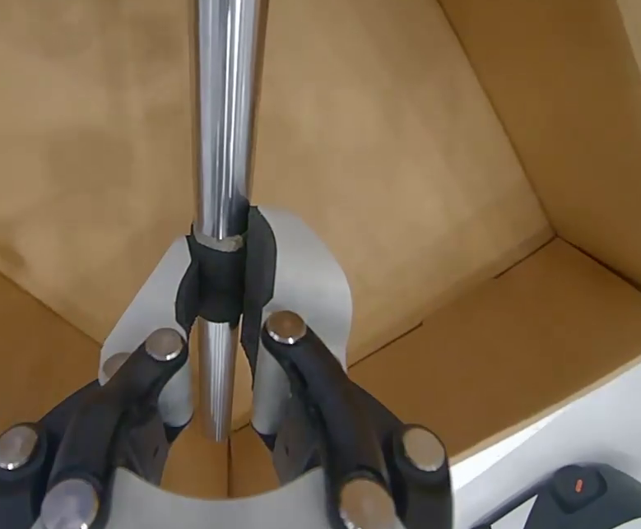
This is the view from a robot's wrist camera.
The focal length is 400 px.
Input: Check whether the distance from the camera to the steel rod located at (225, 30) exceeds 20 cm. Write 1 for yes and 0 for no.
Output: 0
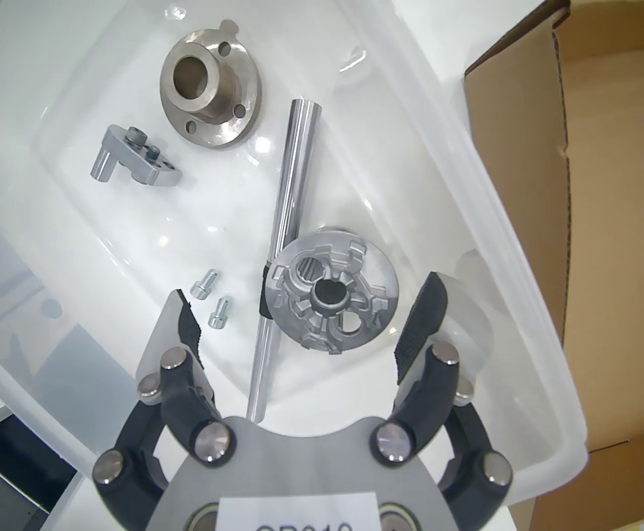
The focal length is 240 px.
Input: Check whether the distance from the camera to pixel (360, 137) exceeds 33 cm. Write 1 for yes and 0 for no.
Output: 0
